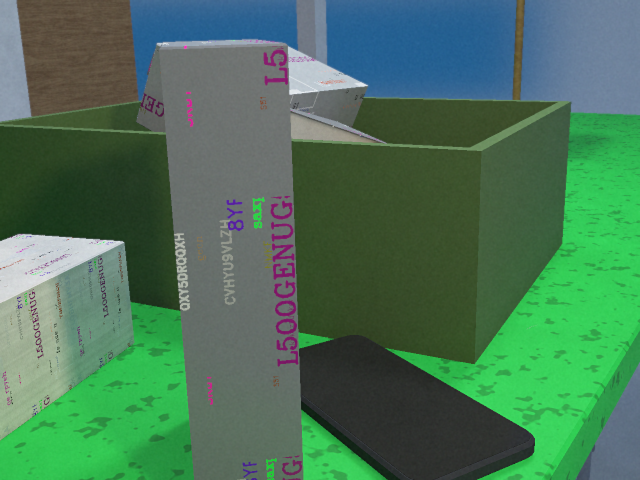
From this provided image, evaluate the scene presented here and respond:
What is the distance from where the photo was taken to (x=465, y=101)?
643 millimetres

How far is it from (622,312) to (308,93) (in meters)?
0.267

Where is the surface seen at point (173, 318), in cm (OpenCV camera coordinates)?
(-9.7, 5.2, 50.2)

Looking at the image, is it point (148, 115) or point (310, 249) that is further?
point (148, 115)

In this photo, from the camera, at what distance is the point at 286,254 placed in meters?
0.263

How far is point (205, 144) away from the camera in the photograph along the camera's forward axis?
0.814ft

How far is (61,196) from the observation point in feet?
1.771

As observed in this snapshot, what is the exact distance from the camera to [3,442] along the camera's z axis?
35.6cm

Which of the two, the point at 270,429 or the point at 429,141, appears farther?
the point at 429,141

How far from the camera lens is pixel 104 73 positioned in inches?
216.14

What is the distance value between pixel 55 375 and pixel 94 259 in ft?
0.216

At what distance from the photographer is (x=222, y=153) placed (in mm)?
250

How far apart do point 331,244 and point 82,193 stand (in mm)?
195

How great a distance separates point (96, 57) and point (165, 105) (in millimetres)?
5523

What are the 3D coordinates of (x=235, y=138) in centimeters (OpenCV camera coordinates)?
(-2.8, -3.3, 24.9)

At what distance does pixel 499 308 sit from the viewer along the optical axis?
46.3 centimetres

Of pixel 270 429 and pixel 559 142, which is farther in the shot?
pixel 559 142

